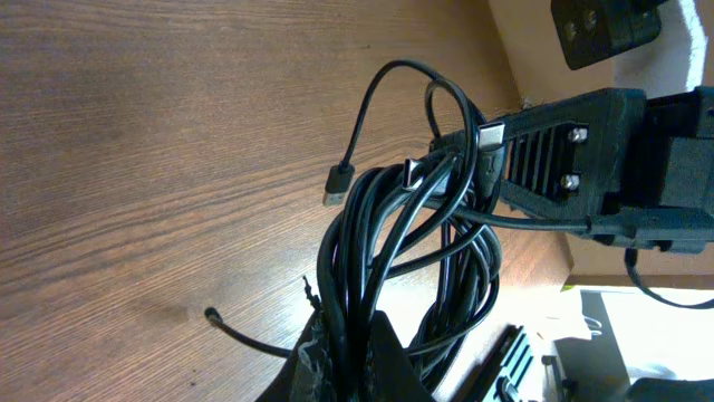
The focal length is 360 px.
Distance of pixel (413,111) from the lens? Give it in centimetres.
50.9 cm

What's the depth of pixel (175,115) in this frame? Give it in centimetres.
28.8 cm

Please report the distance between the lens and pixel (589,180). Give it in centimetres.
16.1 cm

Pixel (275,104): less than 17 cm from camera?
nope

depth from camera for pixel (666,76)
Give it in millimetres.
169 mm

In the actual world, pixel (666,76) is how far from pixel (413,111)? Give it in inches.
13.9 in

